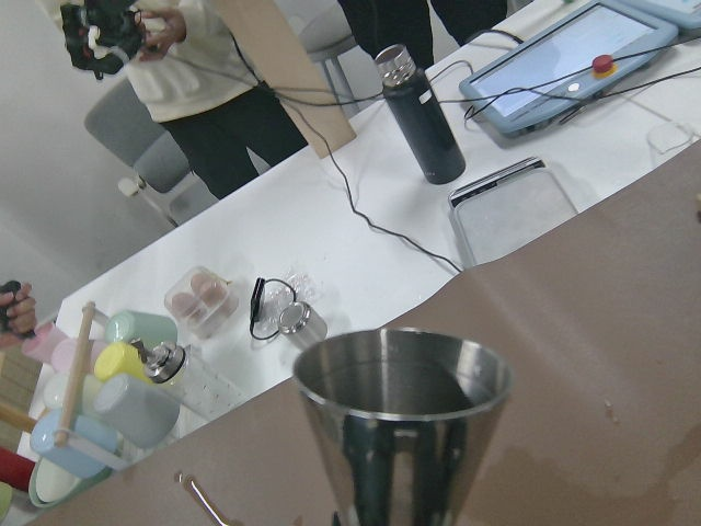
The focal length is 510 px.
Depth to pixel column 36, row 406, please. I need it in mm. 964 mm.
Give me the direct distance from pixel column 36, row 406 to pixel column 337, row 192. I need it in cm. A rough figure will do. 70 cm.
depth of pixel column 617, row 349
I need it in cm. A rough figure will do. 42 cm.
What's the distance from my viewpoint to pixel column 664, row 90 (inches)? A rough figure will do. 29 in.
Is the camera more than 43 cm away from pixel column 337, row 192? Yep.
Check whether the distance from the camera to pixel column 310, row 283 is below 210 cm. Yep.
